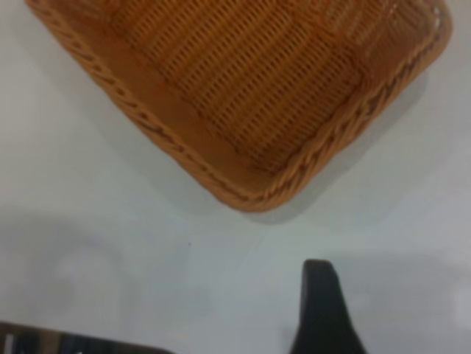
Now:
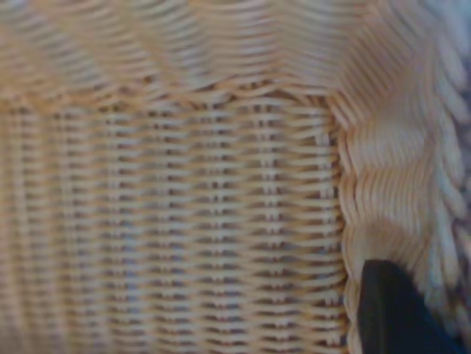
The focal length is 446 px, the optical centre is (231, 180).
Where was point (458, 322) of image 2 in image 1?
on the gripper
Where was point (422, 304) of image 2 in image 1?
on the gripper
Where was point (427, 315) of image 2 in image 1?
on the gripper
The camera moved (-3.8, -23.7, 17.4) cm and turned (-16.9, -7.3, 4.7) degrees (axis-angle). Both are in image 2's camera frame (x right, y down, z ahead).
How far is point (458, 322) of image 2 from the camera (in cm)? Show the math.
In image 1: it moves with the camera, so can't triangulate
Estimated depth: about 9.5 cm
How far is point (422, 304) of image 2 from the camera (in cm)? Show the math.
In image 1: it moves with the camera, so can't triangulate
Estimated depth: about 9.9 cm
